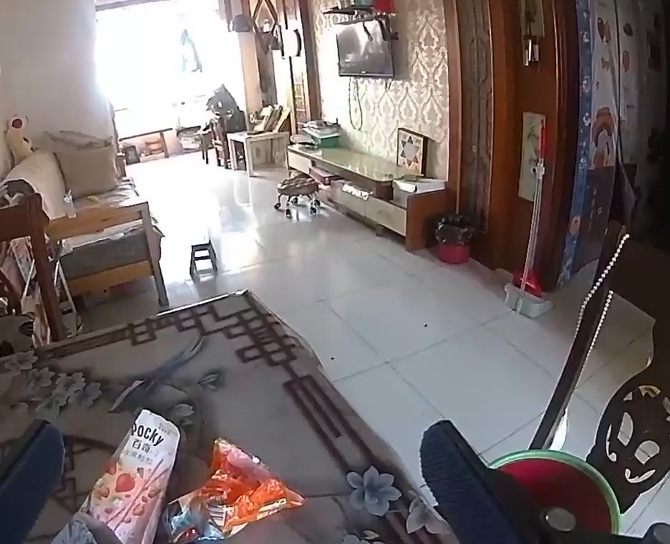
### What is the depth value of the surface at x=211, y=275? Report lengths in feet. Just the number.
8.5

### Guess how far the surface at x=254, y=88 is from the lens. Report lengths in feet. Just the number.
16.2

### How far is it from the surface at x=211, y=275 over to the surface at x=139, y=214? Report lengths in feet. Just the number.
2.1

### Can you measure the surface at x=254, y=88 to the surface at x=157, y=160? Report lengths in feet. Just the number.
5.5

